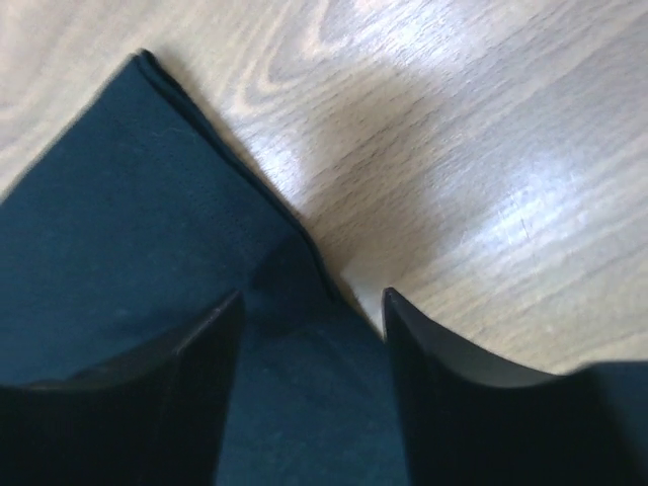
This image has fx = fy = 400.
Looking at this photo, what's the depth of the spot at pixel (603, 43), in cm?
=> 12.0 centimeters
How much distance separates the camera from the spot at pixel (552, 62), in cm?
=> 12.4 centimeters
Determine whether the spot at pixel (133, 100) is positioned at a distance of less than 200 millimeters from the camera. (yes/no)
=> Yes
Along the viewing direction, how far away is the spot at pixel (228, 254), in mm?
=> 159 millimeters
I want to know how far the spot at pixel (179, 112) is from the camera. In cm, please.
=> 14.2 centimeters
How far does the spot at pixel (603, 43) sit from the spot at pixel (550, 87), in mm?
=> 18 millimeters
